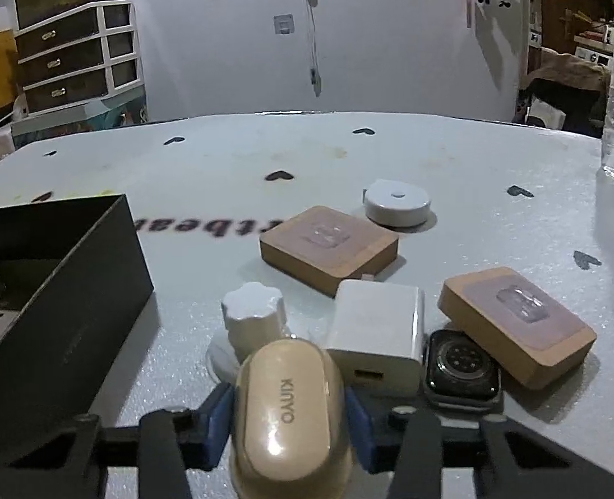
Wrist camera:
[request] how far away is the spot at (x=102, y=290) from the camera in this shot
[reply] Roughly 19.3 centimetres.
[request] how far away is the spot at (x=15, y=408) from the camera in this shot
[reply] Roughly 12.3 centimetres.
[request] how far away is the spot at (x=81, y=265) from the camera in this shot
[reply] Roughly 17.4 centimetres.
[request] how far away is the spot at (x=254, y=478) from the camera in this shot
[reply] Roughly 10.3 centimetres.
